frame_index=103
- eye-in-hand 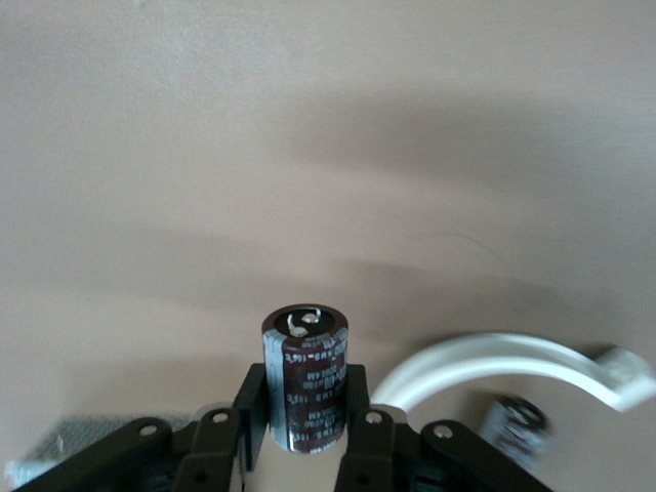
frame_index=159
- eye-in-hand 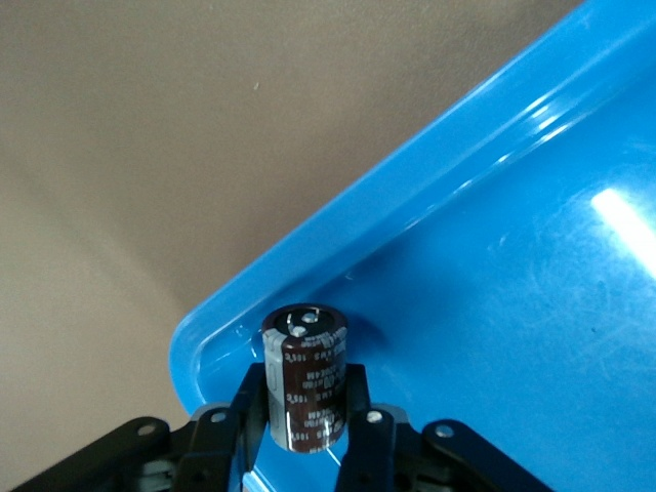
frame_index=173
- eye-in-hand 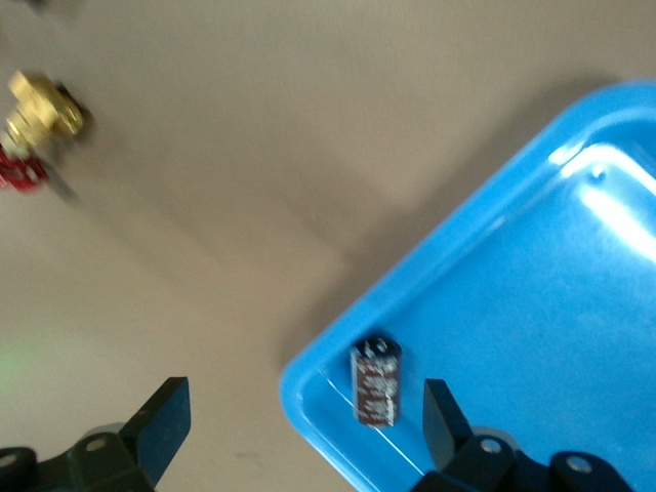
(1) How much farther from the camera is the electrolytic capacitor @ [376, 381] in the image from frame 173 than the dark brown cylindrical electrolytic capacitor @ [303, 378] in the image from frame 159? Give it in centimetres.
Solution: 9.6 cm.
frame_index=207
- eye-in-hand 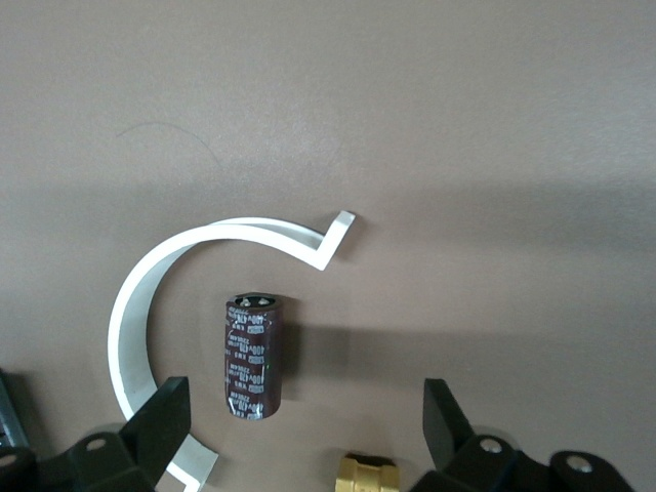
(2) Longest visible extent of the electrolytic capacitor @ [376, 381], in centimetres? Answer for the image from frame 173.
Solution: 5.3 cm.
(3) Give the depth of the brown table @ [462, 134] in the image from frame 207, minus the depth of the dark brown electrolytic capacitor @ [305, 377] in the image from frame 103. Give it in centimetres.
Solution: 5.9 cm.
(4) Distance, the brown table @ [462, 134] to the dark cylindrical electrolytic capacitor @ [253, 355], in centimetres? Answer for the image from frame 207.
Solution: 14.8 cm.
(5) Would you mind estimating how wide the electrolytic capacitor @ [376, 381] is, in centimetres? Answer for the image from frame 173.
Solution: 2.7 cm.
